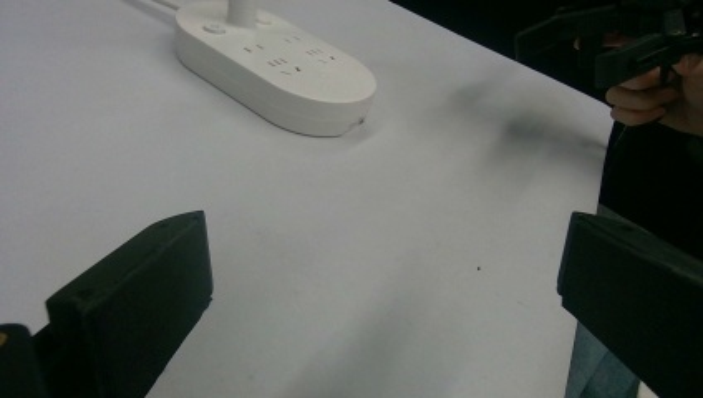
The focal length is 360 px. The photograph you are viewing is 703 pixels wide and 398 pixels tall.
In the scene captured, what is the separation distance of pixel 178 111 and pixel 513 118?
1.082ft

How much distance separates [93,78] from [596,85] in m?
0.344

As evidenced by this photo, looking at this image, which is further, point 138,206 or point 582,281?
point 138,206

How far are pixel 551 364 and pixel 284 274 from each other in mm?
142

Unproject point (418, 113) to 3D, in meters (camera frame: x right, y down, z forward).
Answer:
(0.064, -0.079, 0.335)

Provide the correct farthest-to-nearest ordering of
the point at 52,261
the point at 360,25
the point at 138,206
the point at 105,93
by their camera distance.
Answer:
the point at 360,25 → the point at 105,93 → the point at 138,206 → the point at 52,261

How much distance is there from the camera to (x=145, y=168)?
19.9cm

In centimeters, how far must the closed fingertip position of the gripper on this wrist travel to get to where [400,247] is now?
10.0

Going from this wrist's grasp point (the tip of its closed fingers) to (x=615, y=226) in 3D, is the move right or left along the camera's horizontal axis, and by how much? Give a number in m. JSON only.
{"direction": "right", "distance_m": 0.046}

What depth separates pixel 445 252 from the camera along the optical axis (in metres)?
0.215

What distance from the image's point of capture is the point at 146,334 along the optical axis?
6.4 centimetres

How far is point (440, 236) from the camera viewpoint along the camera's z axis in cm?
22.5

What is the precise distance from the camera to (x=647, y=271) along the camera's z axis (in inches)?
2.59

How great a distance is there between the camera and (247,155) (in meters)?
0.230

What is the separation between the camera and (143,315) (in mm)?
63

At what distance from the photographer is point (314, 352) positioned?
0.152m

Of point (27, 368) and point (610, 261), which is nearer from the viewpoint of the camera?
point (27, 368)

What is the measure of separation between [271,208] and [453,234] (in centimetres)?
11.5

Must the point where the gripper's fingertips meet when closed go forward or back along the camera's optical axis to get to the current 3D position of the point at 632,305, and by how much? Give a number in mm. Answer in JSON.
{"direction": "back", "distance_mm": 44}

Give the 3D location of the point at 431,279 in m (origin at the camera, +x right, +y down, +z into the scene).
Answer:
(0.045, 0.045, 0.197)

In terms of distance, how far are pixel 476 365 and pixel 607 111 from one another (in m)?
0.481

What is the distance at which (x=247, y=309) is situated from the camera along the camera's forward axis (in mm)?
158

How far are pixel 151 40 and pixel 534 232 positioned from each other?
34.1 centimetres

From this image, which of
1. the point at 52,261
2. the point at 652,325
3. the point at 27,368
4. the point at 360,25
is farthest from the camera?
the point at 360,25

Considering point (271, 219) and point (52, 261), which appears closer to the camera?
point (52, 261)

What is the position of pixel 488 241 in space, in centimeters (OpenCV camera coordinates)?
(9.0, 2.8, 23.4)

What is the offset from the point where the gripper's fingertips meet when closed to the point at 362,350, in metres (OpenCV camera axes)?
(-0.005, 0.061, 0.046)
